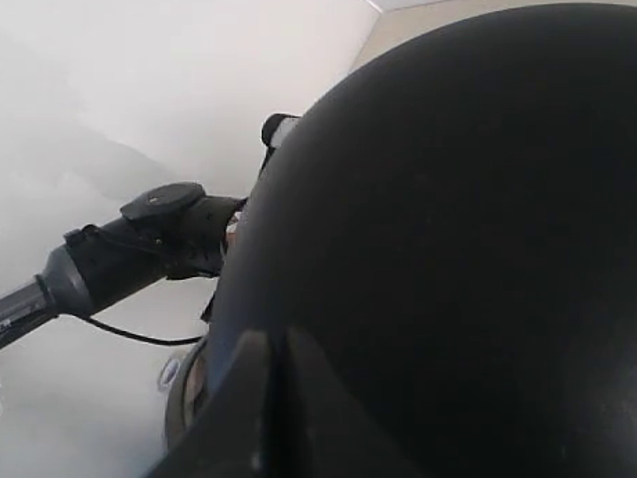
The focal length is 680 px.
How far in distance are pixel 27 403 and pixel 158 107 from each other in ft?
1.28

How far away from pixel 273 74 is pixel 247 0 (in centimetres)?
11.1

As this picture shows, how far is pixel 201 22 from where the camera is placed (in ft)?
2.96

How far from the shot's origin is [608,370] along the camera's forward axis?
0.350ft

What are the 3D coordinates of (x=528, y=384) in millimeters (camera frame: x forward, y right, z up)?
(109, 32, -22)

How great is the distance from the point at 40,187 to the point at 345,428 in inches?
29.86

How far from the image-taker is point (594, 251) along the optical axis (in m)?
0.11

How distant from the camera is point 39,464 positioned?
805 millimetres

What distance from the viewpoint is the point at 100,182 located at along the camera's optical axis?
81.8cm

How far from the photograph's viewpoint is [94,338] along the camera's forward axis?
0.84 meters

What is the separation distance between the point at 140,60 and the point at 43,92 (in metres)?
0.14

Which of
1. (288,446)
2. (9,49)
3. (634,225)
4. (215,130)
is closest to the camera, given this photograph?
(288,446)

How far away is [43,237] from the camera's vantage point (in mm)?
776

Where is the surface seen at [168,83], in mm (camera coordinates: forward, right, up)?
(874, -196, 203)

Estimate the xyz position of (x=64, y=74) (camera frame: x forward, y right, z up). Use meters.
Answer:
(0.772, -0.296, 0.192)

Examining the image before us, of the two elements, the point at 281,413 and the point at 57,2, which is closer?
the point at 281,413

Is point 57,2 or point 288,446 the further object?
point 57,2

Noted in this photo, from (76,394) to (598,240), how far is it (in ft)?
2.67

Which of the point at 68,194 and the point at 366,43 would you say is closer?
the point at 68,194

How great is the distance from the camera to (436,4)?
1.03 metres

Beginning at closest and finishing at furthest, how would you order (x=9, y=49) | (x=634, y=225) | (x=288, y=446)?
(x=288, y=446)
(x=634, y=225)
(x=9, y=49)

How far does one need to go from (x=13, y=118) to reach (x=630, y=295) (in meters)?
0.75

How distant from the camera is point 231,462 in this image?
7.7cm
